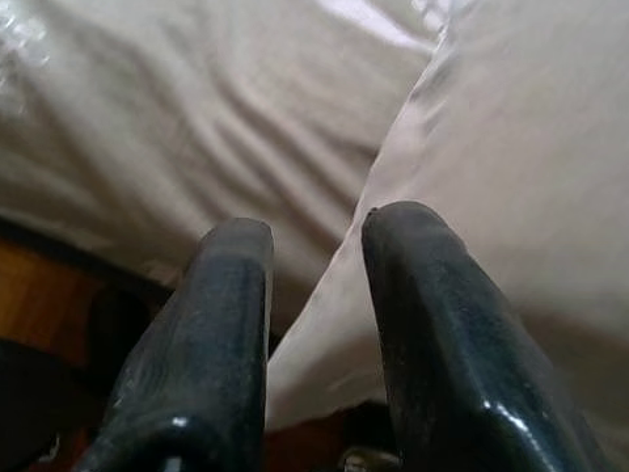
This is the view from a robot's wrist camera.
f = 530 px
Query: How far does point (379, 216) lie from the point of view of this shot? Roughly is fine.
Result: 4 in
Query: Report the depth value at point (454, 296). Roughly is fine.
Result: 3 in
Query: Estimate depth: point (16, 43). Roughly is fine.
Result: 8 in
